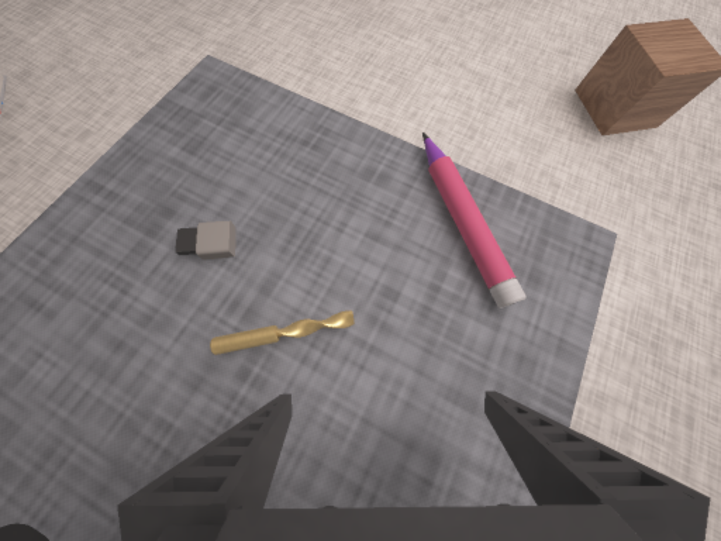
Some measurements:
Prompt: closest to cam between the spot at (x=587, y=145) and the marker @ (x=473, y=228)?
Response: the marker @ (x=473, y=228)

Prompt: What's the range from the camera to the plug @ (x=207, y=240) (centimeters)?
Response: approximately 17.4 centimeters

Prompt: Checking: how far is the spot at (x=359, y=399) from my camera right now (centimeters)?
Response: approximately 15.9 centimeters

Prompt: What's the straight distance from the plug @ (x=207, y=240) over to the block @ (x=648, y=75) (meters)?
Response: approximately 0.294 meters

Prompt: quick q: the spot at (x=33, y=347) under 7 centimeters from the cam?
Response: no

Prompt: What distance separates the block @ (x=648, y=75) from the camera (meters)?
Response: approximately 0.191 meters

